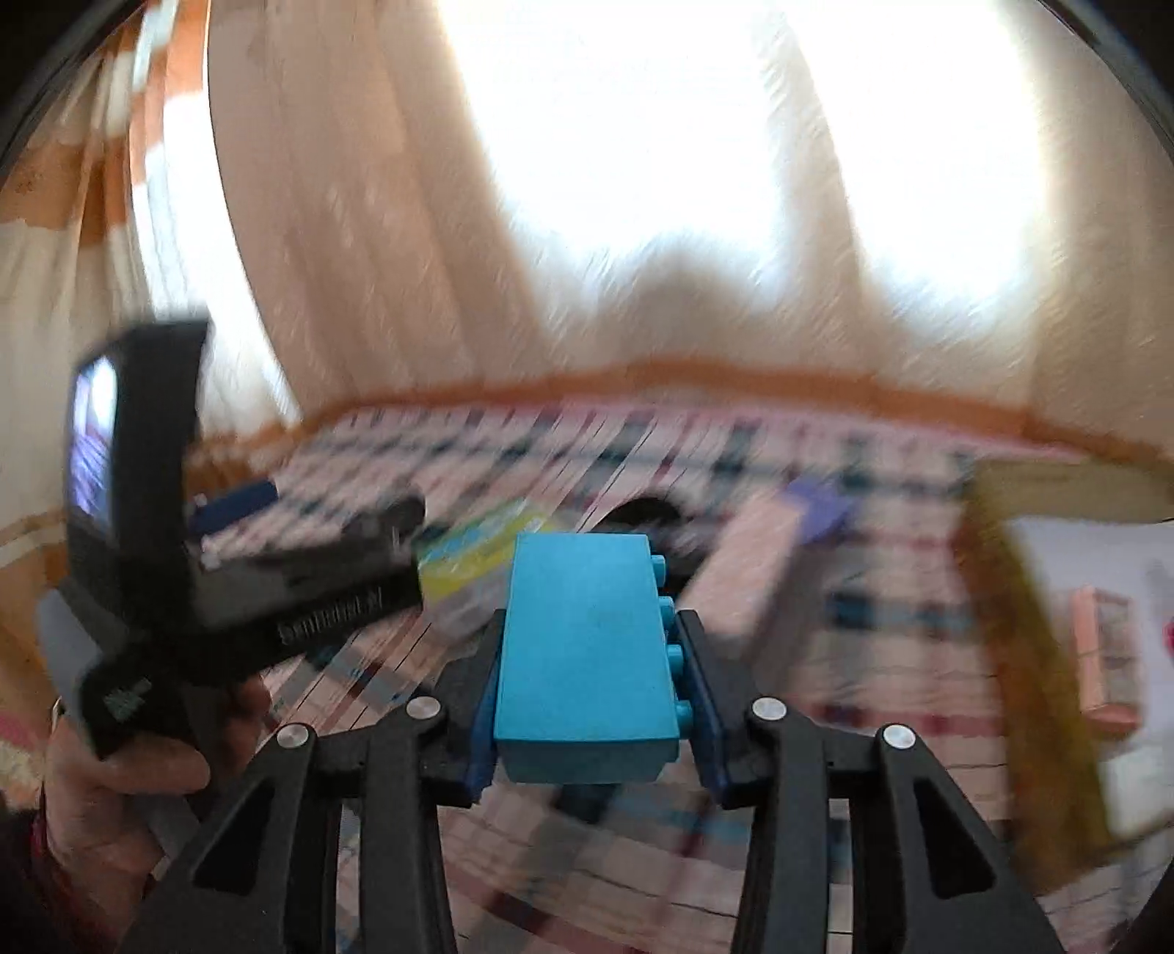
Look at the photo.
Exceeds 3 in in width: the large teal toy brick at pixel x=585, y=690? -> no
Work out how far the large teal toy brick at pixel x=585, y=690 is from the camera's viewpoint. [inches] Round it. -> 4
